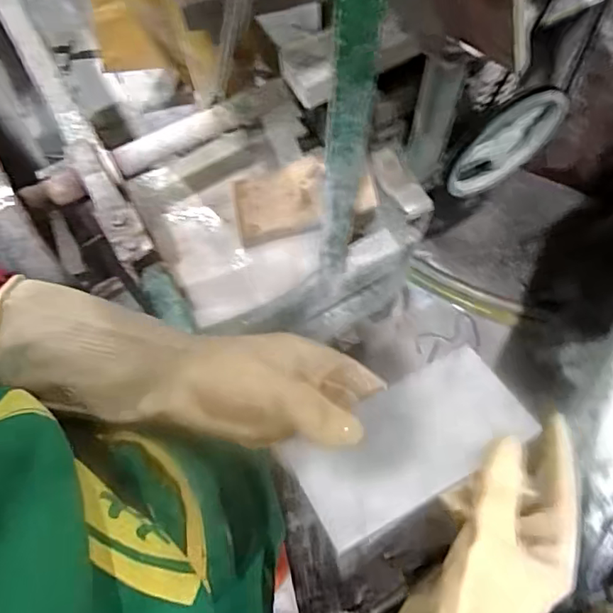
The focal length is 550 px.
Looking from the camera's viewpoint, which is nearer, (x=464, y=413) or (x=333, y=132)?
(x=464, y=413)

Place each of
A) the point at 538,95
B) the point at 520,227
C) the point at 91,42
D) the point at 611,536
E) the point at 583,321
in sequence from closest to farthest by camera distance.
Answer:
the point at 611,536
the point at 538,95
the point at 583,321
the point at 520,227
the point at 91,42

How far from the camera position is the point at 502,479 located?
1.076ft

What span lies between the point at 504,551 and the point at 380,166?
0.730 m

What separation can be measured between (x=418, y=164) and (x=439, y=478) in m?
0.700

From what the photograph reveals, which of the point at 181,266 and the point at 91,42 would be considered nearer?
the point at 181,266

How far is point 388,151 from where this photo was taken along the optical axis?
36.74 inches

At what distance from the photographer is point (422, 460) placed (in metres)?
0.339

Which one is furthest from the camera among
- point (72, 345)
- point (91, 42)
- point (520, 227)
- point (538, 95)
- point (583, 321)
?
point (91, 42)

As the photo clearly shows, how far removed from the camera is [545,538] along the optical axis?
0.333m

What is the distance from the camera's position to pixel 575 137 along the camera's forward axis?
1296mm

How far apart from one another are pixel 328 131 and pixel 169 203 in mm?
493

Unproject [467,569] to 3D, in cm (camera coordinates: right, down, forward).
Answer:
(9.2, 15.1, 31.7)

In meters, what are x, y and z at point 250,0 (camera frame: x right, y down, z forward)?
(-0.072, -0.394, 0.712)

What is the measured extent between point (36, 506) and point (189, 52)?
80.5 cm

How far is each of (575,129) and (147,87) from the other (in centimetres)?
116.4

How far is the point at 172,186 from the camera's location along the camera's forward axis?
1.010 meters

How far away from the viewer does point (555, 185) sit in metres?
1.477

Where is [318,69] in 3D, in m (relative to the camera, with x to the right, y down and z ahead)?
(0.014, -0.280, 0.653)

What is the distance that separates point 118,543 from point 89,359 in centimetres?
11.7

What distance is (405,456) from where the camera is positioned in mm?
344

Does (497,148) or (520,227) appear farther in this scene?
(520,227)

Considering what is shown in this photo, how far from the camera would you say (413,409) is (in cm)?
36.2
